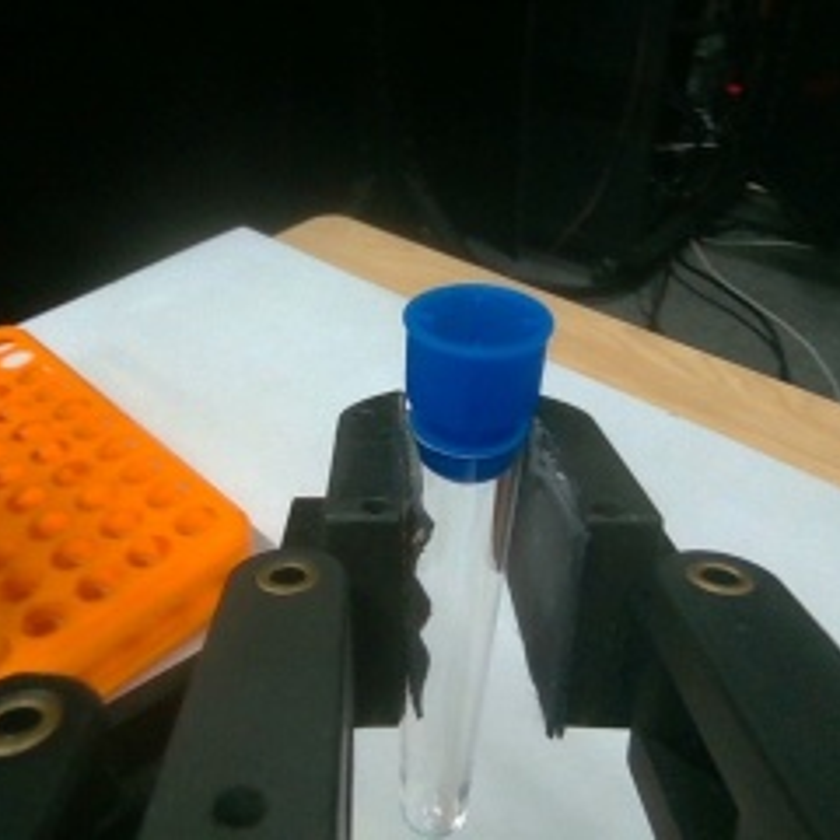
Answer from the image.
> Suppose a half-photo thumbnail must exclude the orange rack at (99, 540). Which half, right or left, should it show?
right
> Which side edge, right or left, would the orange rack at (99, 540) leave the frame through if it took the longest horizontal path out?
right
